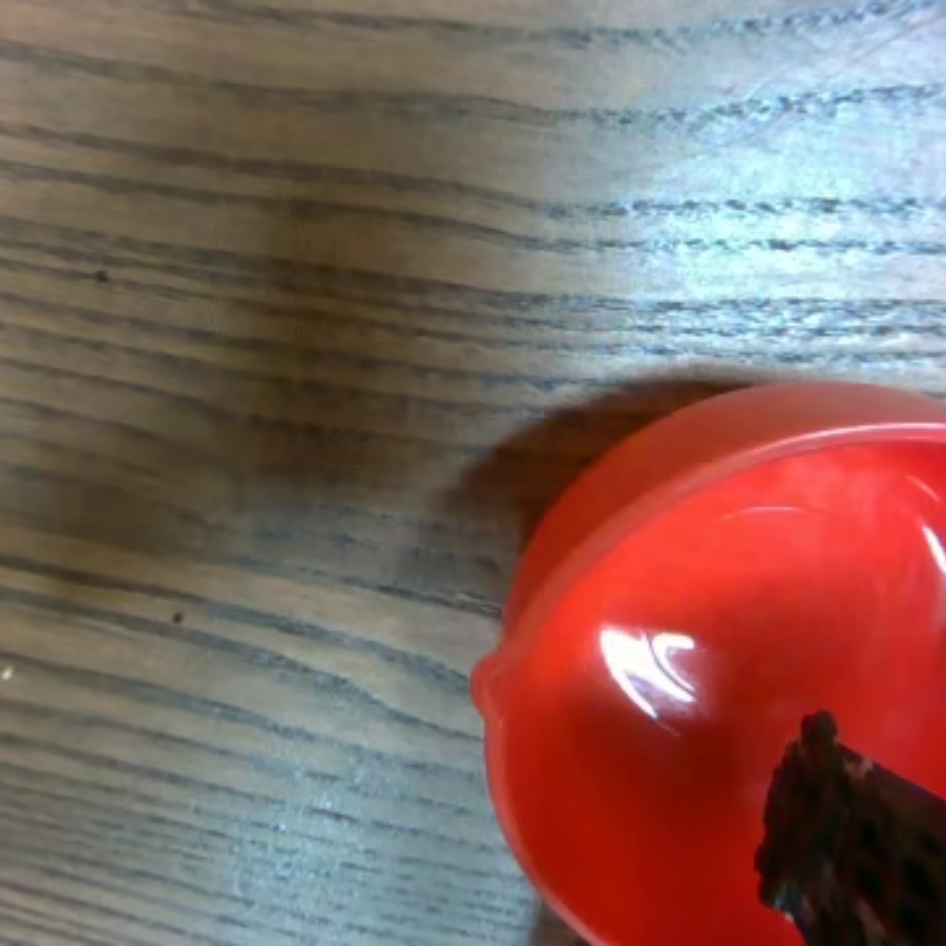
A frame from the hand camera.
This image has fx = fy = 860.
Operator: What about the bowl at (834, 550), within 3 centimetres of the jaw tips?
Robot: No
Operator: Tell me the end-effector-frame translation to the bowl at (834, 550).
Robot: 5.3 centimetres to the right, 2.1 centimetres up, 1.4 centimetres forward
